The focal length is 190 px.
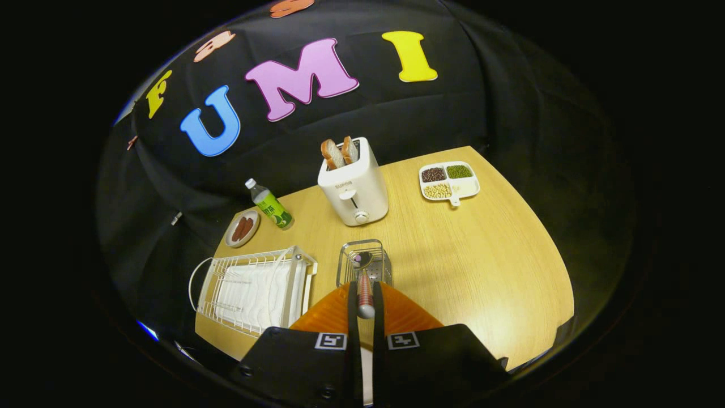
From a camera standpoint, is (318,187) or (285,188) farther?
(285,188)

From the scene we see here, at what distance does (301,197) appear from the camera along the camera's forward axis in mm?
675

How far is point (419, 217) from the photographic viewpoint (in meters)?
0.416

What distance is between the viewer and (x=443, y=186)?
1.450 ft

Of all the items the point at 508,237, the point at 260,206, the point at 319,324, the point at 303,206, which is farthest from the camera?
the point at 303,206

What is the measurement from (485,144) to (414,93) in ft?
1.517

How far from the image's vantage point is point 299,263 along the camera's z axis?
0.416 meters

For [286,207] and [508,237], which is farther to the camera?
[286,207]

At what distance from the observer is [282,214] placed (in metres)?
0.530

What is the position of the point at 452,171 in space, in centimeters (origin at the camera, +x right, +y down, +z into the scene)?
(23.8, -12.8, 46.9)

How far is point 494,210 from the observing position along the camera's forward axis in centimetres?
35.0

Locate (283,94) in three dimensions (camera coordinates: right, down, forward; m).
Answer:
(-0.290, -0.462, 0.468)

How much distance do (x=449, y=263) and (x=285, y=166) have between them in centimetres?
69.5

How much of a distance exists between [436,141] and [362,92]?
37.9cm

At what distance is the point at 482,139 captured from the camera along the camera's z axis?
2.278 ft

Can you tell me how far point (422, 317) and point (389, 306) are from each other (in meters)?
0.023

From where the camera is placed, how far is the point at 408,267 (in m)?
0.338
